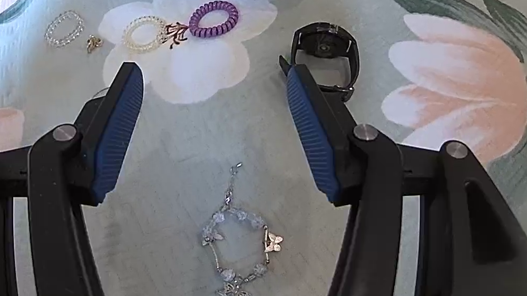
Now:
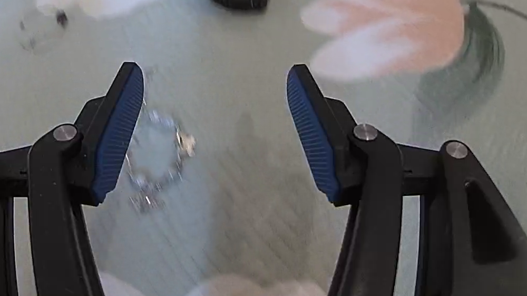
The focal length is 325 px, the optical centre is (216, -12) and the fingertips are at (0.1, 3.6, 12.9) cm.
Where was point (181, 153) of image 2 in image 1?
[269, 251]
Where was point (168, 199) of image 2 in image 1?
[254, 289]
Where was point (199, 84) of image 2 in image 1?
[286, 183]
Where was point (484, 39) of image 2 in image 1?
out of view
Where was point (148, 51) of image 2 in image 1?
[232, 146]
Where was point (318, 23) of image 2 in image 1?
[399, 114]
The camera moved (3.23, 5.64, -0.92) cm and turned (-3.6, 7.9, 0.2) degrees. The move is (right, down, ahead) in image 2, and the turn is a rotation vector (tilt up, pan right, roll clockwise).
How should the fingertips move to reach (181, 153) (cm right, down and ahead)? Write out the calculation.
In image 1: (269, 251)
Lens distortion: too large to triangulate
Estimated depth ≈ 17.7 cm
Right of the camera ≈ -2.1 cm
Down from the camera ≈ 10.0 cm
From the fingertips = (right, down, depth) - fingertips = (-2.1, 10.0, 17.7) - (0.1, 3.6, 12.9) = (-2.2, 6.4, 4.8) cm
Between the fingers? no
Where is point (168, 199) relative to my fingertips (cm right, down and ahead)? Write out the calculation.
In image 1: (254, 289)
Lens distortion: too large to triangulate
Estimated depth ≈ 15.6 cm
Right of the camera ≈ -2.8 cm
Down from the camera ≈ 12.1 cm
From the fingertips = (right, down, depth) - fingertips = (-2.8, 12.1, 15.6) - (0.1, 3.6, 12.9) = (-2.9, 8.5, 2.7) cm
Between the fingers? no
